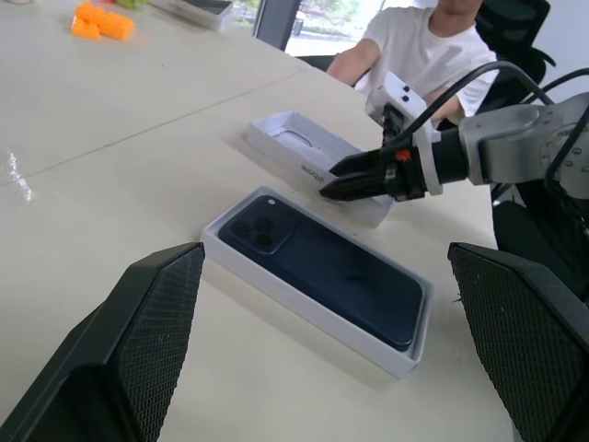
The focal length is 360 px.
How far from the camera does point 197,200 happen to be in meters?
0.294

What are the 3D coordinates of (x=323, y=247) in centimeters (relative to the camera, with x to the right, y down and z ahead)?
(2.2, 1.9, 27.7)

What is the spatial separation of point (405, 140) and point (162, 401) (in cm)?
28.2

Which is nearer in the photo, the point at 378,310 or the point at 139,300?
the point at 139,300

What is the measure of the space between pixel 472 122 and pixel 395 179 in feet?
0.265

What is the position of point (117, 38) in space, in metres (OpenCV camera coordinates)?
(-0.234, -0.243, 0.470)

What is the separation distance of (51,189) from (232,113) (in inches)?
9.20

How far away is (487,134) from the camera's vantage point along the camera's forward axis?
291mm

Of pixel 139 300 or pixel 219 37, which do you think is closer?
pixel 139 300

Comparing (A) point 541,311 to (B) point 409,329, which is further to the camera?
(B) point 409,329

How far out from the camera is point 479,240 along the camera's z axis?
41.7 centimetres

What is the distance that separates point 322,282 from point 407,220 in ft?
0.596

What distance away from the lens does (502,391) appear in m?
0.077

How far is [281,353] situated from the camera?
0.718 feet

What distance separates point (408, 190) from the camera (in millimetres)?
319

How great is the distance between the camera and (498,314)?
3.13 inches

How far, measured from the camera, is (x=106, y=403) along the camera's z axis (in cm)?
5.9

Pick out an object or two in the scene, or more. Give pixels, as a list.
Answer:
- lid [305, 148]
